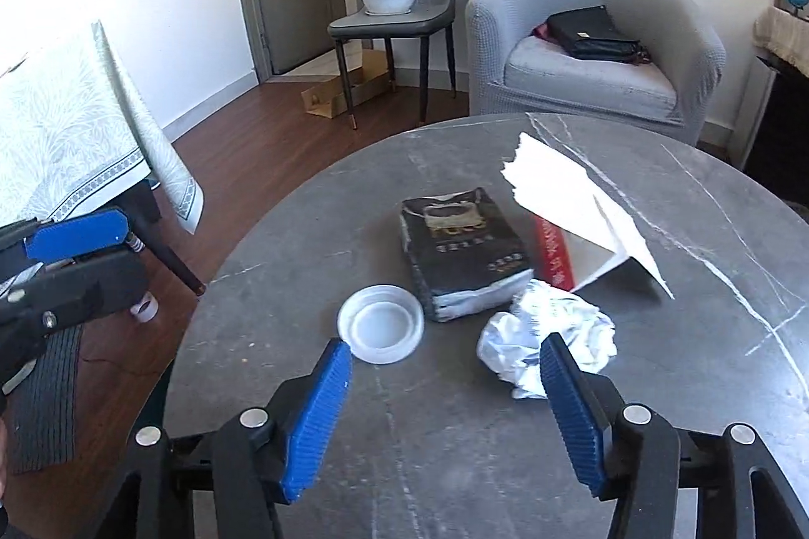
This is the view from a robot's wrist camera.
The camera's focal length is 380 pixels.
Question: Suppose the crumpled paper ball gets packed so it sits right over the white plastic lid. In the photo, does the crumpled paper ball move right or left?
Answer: Left

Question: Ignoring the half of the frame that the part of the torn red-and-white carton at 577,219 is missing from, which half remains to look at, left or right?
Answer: Right

